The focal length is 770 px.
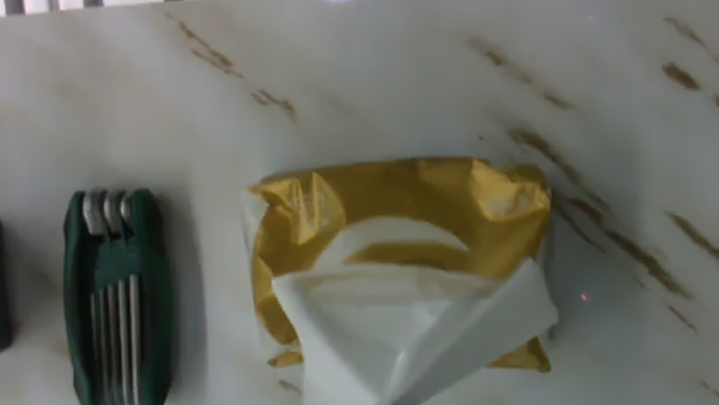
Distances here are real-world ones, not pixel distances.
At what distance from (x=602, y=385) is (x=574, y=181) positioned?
0.100 metres

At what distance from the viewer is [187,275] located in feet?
1.259

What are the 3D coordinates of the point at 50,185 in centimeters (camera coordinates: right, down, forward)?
(-15.1, -0.8, 38.8)

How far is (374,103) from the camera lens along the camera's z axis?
1.213ft

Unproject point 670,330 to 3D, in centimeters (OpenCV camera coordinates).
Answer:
(14.9, 6.1, 36.3)

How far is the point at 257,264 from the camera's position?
1.093ft

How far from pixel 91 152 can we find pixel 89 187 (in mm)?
17

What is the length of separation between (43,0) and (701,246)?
33.7cm

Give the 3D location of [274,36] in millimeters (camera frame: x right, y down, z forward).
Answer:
(-41, -79, 373)

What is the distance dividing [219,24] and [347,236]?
0.415 ft

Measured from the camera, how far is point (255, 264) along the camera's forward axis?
0.334 meters

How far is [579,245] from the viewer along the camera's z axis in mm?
365

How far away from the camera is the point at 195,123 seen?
379 millimetres

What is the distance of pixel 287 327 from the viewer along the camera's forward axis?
1.088ft

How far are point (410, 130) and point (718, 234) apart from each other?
0.505 feet

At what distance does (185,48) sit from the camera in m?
0.377

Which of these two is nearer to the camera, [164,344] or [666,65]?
[666,65]

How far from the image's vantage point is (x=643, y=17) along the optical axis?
1.166 ft

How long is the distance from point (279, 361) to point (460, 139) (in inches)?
5.25

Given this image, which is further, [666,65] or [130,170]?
[130,170]
